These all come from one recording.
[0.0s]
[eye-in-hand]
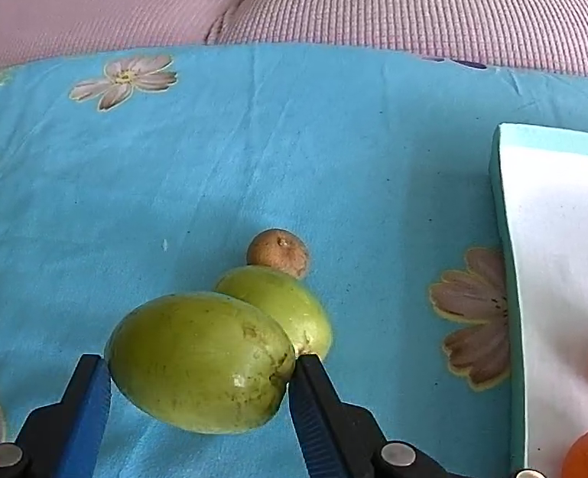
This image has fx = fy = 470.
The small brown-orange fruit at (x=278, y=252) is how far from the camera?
From the viewpoint of this photo, the small brown-orange fruit at (x=278, y=252) is 192 mm away.
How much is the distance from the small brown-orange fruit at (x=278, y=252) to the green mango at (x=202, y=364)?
The real-world distance between the small brown-orange fruit at (x=278, y=252) and the green mango at (x=202, y=364) is approximately 94 mm.
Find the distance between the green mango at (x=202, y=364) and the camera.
The distance between the lens and the green mango at (x=202, y=364) is 103 mm.
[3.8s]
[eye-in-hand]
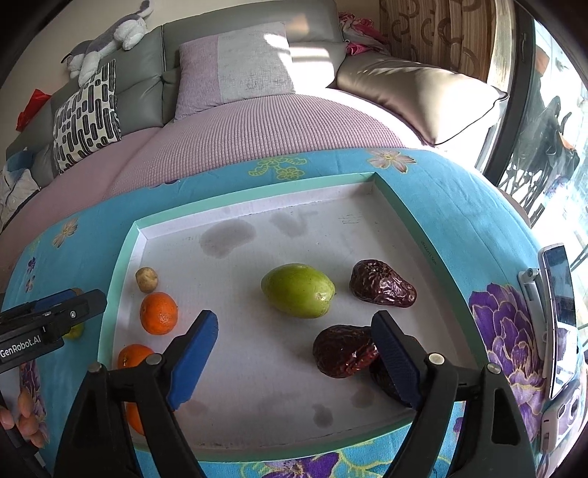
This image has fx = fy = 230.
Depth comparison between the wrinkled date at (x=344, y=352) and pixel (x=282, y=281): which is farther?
As for the wrinkled date at (x=344, y=352) and pixel (x=282, y=281), the farther away is pixel (x=282, y=281).
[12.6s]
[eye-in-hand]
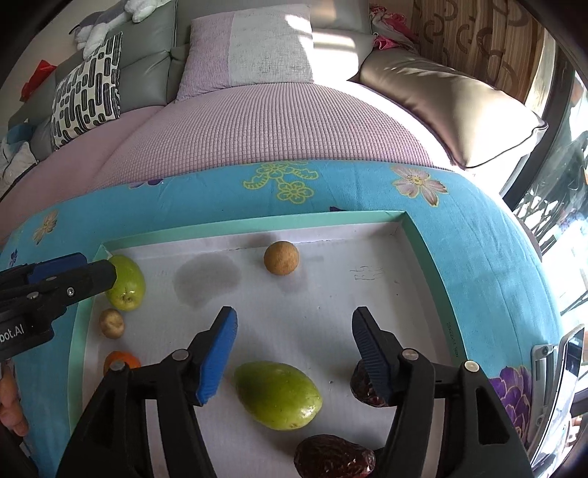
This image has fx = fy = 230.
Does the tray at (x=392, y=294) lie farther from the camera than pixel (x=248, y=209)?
No.
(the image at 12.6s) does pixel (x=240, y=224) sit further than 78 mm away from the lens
Yes.
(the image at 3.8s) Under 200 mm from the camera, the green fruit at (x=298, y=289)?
Yes.
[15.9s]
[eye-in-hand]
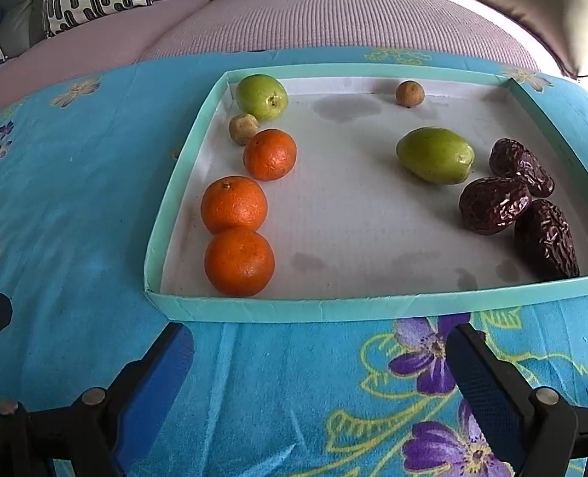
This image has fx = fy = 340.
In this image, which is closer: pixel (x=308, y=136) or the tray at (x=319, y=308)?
Comparing pixel (x=308, y=136) with the tray at (x=319, y=308), the nearer to the camera is the tray at (x=319, y=308).
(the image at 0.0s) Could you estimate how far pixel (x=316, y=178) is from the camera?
Relative to the camera, pixel (x=316, y=178) sits at a depth of 246 mm.
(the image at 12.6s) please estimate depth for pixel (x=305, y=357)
The range from the camera to pixel (x=305, y=357) is 139 mm.
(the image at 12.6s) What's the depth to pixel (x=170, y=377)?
The camera is separated from pixel (x=170, y=377) by 59 mm.
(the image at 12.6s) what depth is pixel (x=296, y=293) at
Pixel (x=296, y=293) sits 166 mm from the camera.
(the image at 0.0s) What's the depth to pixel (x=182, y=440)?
From where the picture was taken, pixel (x=182, y=440) is about 157 mm away.
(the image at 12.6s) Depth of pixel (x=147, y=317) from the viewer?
The distance from the camera to pixel (x=147, y=317) comes out to 151 mm.
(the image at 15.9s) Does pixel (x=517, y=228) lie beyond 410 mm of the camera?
No.
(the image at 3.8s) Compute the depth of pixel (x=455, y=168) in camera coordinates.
Pixel (x=455, y=168) is at a depth of 292 mm.
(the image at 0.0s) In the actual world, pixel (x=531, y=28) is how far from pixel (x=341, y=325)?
Pixel (x=531, y=28) and pixel (x=341, y=325) are 342 mm apart.
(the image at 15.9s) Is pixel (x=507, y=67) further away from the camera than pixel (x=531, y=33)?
No.
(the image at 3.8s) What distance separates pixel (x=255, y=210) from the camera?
The distance between the lens and pixel (x=255, y=210) is 242 mm.
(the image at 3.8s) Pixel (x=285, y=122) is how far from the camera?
Pixel (x=285, y=122) appears at a camera distance of 396 mm.
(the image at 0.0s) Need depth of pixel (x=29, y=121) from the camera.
Pixel (x=29, y=121) sits 310 mm from the camera.
